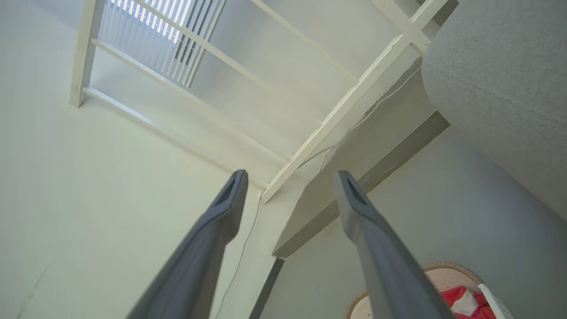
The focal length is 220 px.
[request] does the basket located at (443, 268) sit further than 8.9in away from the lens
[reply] Yes.
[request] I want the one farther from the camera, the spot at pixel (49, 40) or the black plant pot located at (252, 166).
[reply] I don't see the black plant pot anywhere in the frame.
